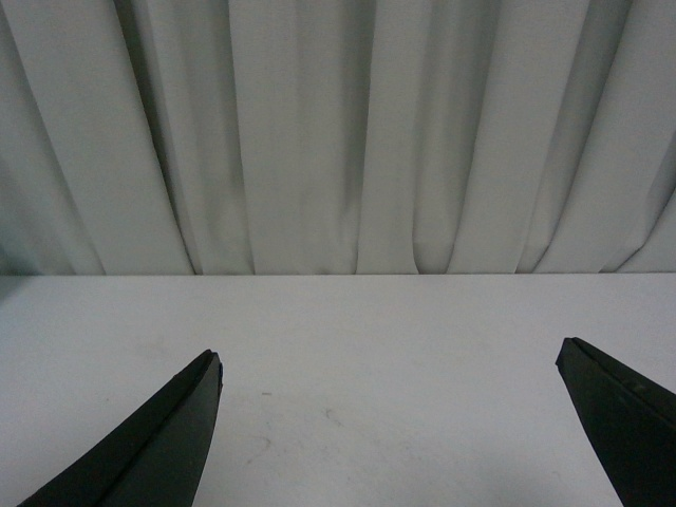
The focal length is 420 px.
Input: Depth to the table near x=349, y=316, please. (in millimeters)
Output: ~528 millimeters
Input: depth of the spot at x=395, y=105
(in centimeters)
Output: ~44 centimeters
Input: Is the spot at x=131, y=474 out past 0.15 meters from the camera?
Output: no
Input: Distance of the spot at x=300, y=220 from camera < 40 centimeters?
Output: no
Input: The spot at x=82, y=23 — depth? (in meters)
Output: ~0.41 meters
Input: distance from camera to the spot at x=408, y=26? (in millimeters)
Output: ~401 millimeters
